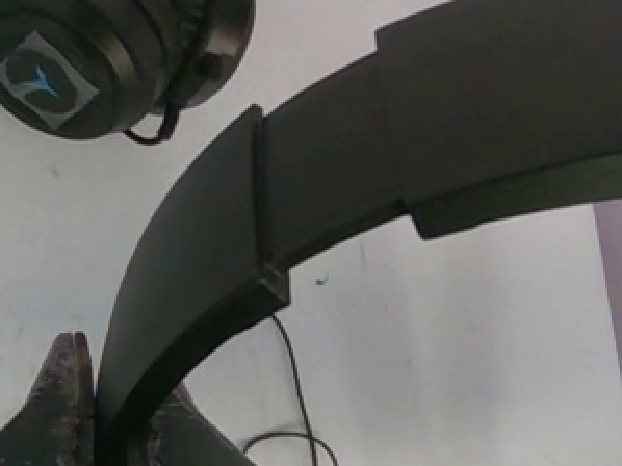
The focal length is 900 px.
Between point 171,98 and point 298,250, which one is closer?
point 298,250

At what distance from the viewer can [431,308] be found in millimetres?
675

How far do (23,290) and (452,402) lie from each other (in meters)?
0.355

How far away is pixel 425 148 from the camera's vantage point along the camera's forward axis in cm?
7.9

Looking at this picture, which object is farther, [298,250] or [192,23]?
[192,23]

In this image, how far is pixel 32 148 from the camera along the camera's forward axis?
1.482 ft

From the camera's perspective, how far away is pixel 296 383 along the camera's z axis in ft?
1.857

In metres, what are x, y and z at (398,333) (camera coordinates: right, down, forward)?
(0.057, 0.070, 0.644)

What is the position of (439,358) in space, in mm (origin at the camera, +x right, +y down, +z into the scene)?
(89, 91, 674)

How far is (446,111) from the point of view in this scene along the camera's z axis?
8.1 centimetres

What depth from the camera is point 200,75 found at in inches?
17.32

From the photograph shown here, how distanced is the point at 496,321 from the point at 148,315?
2.161ft

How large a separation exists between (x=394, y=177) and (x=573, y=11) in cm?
2.2

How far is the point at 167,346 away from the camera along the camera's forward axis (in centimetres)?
8.9

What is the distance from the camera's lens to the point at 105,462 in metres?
0.090

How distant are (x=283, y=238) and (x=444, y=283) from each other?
61.6cm

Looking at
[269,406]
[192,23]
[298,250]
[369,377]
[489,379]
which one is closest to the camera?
[298,250]

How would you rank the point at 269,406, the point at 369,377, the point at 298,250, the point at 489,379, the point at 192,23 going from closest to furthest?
1. the point at 298,250
2. the point at 192,23
3. the point at 269,406
4. the point at 369,377
5. the point at 489,379

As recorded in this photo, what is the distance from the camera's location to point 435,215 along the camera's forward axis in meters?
0.078

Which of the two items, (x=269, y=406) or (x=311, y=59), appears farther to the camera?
(x=311, y=59)

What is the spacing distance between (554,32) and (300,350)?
49.8 cm

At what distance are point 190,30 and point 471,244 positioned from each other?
36.3 cm

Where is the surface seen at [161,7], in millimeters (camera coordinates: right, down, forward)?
(-68, -102, 400)
